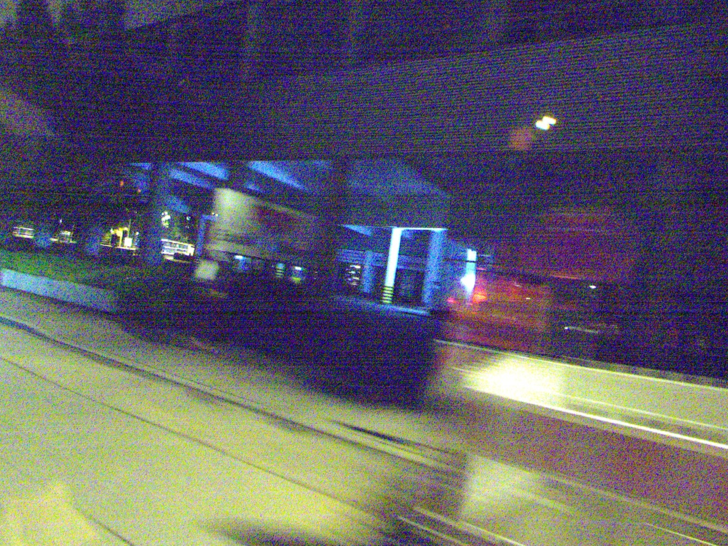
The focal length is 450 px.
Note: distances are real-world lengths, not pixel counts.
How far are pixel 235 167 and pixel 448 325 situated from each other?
10.5 meters

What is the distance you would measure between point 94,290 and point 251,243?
13.9 feet

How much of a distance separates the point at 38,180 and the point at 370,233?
33.0 metres

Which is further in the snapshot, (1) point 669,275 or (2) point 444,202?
(2) point 444,202

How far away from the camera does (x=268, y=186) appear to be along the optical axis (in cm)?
3103

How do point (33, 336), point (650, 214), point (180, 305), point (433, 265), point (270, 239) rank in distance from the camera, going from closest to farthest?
point (33, 336)
point (180, 305)
point (270, 239)
point (650, 214)
point (433, 265)

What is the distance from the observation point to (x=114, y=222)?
15573 millimetres

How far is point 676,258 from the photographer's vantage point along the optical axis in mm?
9883

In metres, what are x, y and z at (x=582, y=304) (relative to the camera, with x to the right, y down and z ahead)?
(9.45, 1.33, 19.83)

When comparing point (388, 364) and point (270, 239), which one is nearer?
point (388, 364)

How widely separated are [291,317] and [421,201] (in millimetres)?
16996

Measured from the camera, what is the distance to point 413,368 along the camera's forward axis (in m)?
8.59

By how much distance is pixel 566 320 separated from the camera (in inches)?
782

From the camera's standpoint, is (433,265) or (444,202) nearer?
(444,202)

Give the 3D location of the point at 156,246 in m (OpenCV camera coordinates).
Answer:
(-8.83, -1.08, 18.79)

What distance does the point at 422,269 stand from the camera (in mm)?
42988

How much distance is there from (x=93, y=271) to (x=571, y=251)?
13345 mm

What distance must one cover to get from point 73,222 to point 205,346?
9901 mm

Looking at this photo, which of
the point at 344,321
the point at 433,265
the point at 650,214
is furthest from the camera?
the point at 433,265

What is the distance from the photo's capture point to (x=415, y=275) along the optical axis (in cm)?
4349

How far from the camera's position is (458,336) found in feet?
47.4

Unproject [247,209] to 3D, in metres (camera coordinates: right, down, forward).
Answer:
(-2.90, -1.51, 11.05)

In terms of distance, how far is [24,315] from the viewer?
8.80 m
